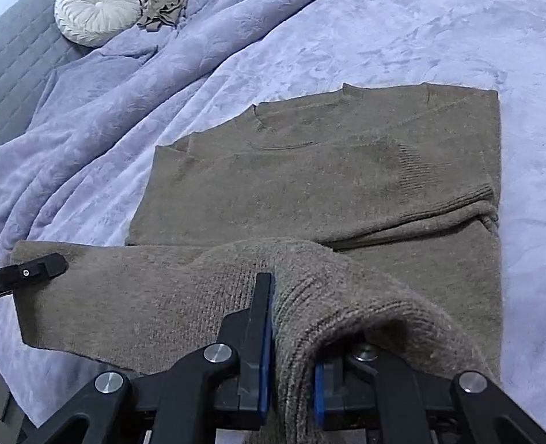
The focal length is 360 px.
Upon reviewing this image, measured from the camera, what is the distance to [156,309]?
0.605ft

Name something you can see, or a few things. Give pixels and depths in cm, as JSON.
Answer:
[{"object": "crumpled beige cloth", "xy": [165, 5], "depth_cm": 108.0}, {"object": "round white cushion", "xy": [95, 11], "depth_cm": 106.9}]

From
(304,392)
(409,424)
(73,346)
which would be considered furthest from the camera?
(73,346)

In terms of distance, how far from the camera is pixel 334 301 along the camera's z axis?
3.68 inches

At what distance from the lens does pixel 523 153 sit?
24.8 centimetres

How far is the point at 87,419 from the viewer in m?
0.06

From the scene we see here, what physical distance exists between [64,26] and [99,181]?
3.067 feet

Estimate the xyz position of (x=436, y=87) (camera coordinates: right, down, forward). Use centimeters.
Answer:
(17.7, -14.3, 33.3)

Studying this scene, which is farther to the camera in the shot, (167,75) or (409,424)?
(167,75)

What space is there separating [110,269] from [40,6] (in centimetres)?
142.0

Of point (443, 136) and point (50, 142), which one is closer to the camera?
point (443, 136)

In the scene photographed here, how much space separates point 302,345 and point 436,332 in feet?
0.15

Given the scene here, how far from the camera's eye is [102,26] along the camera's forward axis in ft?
3.55

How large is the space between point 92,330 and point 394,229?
0.23 meters

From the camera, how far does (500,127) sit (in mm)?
269

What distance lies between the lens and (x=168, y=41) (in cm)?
104.2

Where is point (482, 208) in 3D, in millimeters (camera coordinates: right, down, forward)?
(151, -7, 224)

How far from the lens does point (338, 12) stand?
553 mm
